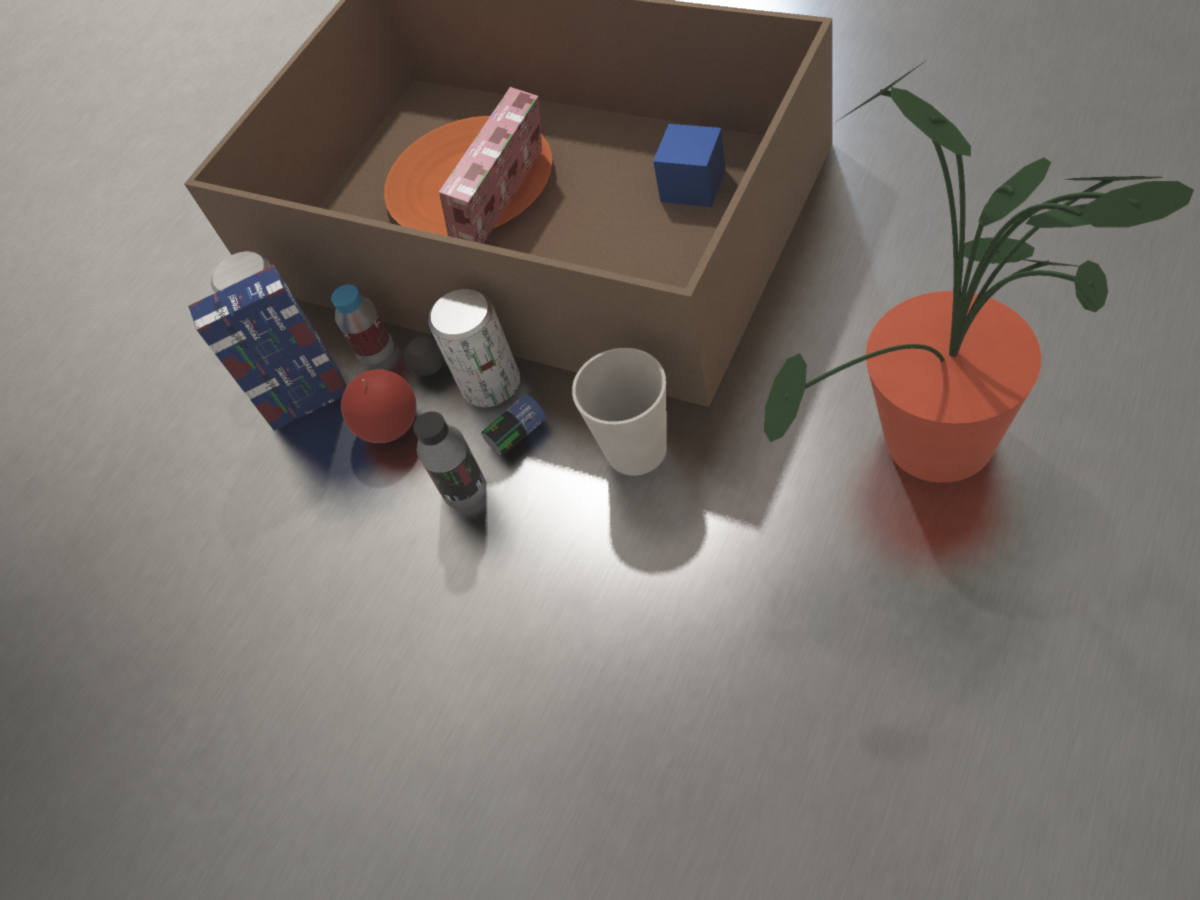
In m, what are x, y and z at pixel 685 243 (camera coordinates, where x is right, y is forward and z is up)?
(0.097, 1.212, 0.235)

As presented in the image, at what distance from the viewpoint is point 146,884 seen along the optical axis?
91.7 cm

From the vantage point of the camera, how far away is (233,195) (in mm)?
1141

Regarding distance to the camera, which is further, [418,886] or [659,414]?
[659,414]

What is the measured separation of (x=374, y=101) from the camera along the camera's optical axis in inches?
55.45

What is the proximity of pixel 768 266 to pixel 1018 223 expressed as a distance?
0.417m

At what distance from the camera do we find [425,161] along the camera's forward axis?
1358mm

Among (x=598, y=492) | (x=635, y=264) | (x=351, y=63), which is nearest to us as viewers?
(x=598, y=492)

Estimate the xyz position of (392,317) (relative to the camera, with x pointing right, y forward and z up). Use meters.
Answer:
(-0.237, 1.216, 0.151)

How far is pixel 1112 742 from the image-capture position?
83.9cm

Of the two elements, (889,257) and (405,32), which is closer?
(889,257)

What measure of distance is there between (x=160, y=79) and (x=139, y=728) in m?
1.032

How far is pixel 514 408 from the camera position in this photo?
108.8 cm

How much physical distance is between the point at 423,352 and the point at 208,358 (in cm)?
29.2

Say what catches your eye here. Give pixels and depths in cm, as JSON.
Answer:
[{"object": "bottle", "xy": [361, 325], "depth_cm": 114.8}, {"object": "battery", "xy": [513, 425], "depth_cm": 108.0}]

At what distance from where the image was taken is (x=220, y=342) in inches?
41.44

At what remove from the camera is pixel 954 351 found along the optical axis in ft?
2.963

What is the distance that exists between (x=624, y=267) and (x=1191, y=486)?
2.006 ft
